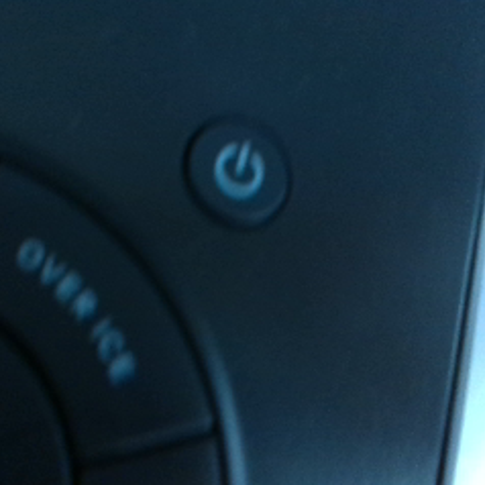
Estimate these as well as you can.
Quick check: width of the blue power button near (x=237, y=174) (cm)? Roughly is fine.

1 centimeter

